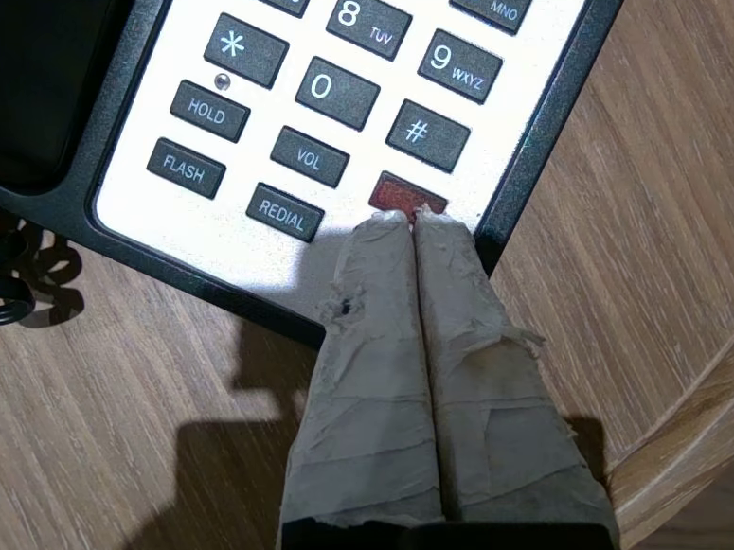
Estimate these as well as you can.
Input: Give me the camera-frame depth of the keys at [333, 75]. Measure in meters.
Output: ~0.122 meters
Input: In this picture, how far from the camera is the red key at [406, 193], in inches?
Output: ~5.0 inches
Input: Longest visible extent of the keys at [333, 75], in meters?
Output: ~0.015 meters
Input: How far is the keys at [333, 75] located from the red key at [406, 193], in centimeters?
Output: ~2.8 centimeters
